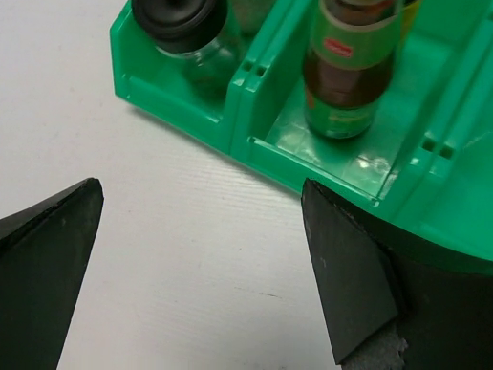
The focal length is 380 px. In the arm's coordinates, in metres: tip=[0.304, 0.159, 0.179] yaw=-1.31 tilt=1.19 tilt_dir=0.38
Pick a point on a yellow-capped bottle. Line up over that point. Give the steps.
Yellow-capped bottle: at (353, 35)
Where the gripper would land: (265, 222)
Offset right in the image ~ 0.064 m
Offset up in the image ~ 0.066 m
Image right, in the arm's axes = (cos(yaw), sin(yaw)) = (cos(-1.31), sin(-1.31)) = (0.258, -0.966)
Image up, in the arm's axes = (-sin(yaw), cos(yaw)) = (0.966, 0.258)
Move = offset right * image right + offset up * image up = 0.064 * (0.258, -0.966) + 0.066 * (0.966, 0.258) = (0.080, -0.045) m
Target = tip + move = (0.304, 0.159) + (0.080, -0.045) = (0.384, 0.114) m
Distance to move = sqrt(0.080**2 + (-0.045)**2) = 0.092 m
Lined up before the move (within 0.02 m)? 0.092 >= 0.02, so no
